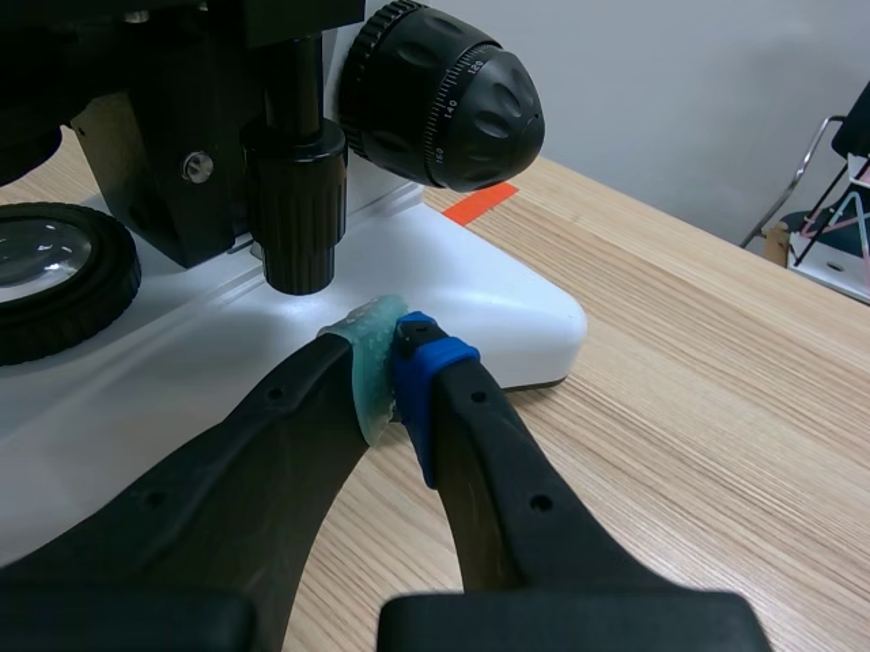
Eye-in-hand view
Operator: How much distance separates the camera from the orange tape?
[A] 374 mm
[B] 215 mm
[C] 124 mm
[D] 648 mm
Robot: [A] 374 mm
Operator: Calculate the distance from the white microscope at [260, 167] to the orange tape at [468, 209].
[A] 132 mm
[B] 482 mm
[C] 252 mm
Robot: [C] 252 mm
